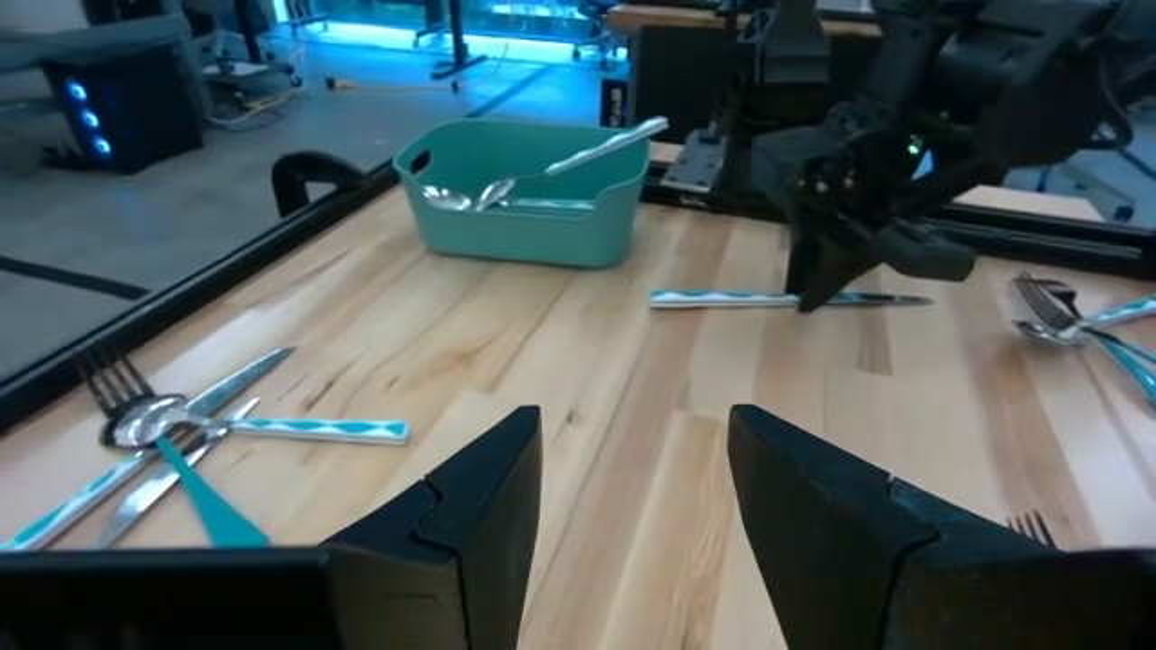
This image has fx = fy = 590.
Query: To wedge a folded napkin into the gap between the spoon handle at 656,125 and the knife at 62,515, which side of the knife at 62,515 should it go against, from the camera's view: left or right?
Result: right
Query: For a loop over y counting up from 0 in top-left-origin pixel coordinates, which is reached first, the knife at 62,515 or the spoon handle at 656,125?
Result: the spoon handle
Query: Suppose the spoon handle at 656,125 is rotated so it points at the light-blue handle at 230,529. Does it then point right or left in the camera's view?
Result: left
Query: Where would the knife at 62,515 land, top or bottom, once the image is given a quarter-turn clockwise?
Result: top
